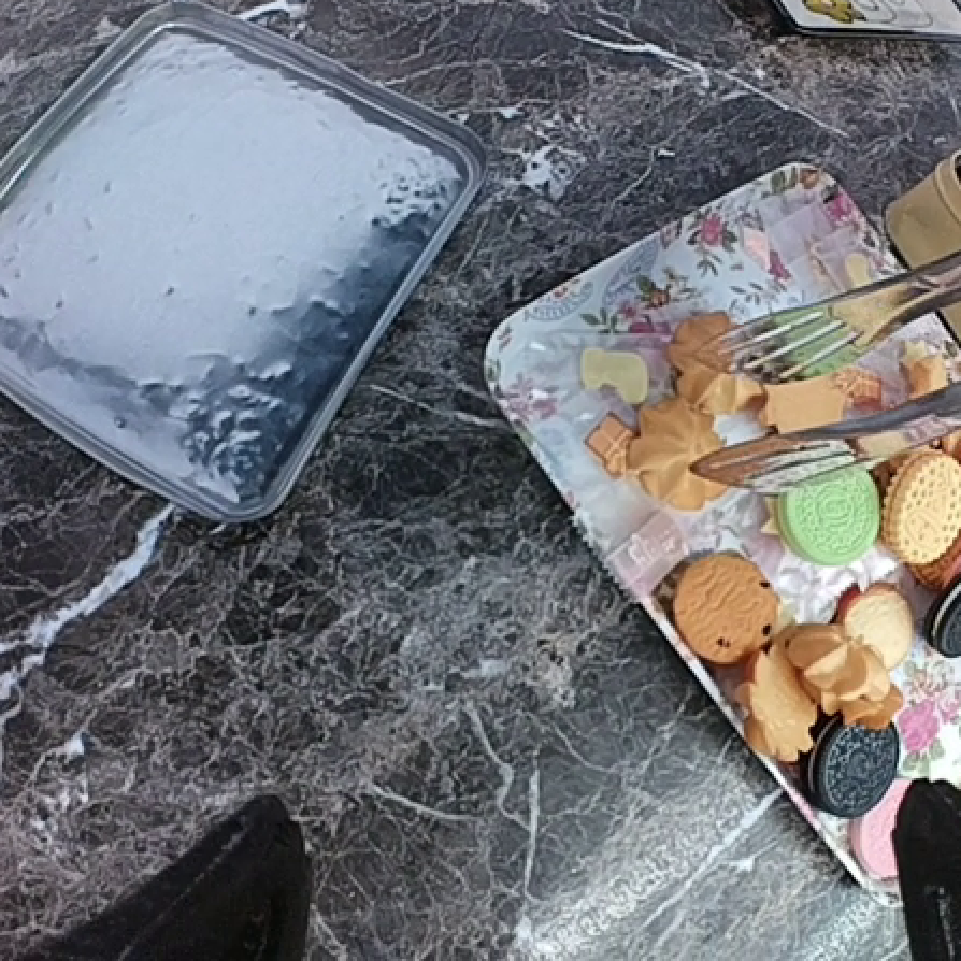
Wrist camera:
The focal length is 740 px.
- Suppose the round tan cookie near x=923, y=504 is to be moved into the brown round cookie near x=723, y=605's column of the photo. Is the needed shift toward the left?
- Yes.
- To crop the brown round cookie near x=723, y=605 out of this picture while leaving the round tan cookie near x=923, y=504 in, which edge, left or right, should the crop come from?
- Left.
